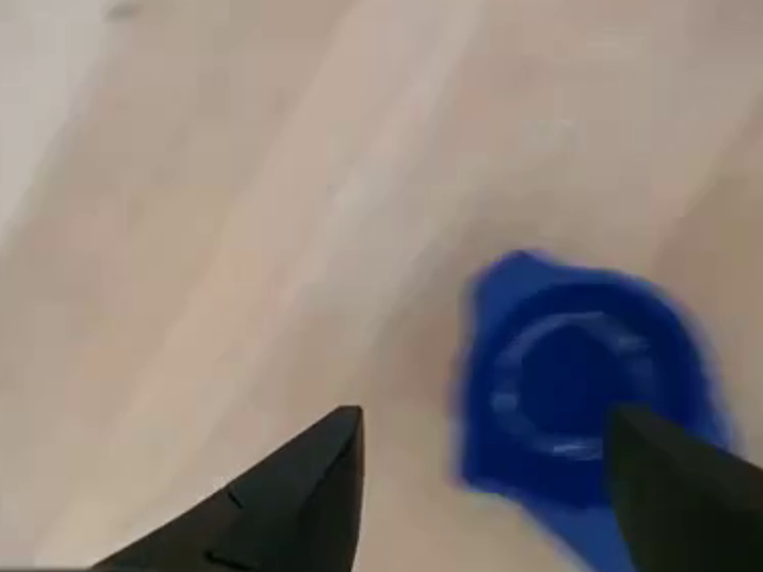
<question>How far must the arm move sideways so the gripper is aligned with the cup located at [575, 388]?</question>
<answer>Right: 2.0 cm.</answer>
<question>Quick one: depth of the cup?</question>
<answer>Around 13.7 cm.</answer>
